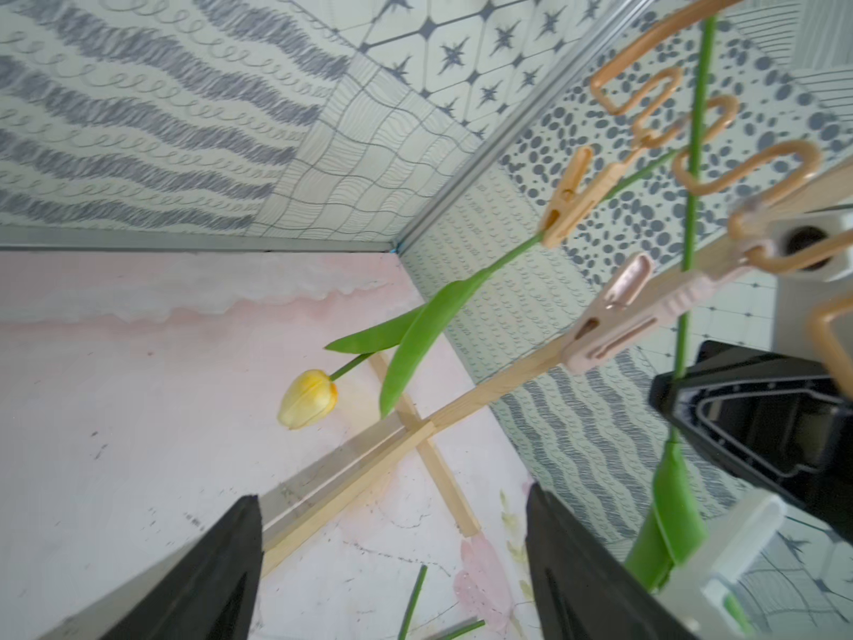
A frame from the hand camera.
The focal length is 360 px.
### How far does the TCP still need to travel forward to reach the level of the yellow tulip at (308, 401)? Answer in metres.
0.139 metres.

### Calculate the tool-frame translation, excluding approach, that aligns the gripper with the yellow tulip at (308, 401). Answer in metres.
Left by 0.062 metres; down by 0.080 metres.

